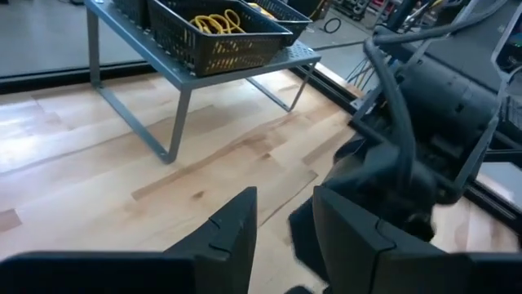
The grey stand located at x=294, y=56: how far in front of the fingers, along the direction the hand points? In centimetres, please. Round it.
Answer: 39 centimetres
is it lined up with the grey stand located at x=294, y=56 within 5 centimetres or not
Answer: no
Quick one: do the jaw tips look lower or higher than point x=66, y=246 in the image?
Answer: higher
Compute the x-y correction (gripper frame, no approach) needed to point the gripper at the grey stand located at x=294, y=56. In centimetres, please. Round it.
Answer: 4 centimetres right and 5 centimetres up
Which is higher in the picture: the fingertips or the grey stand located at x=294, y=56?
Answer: the grey stand located at x=294, y=56
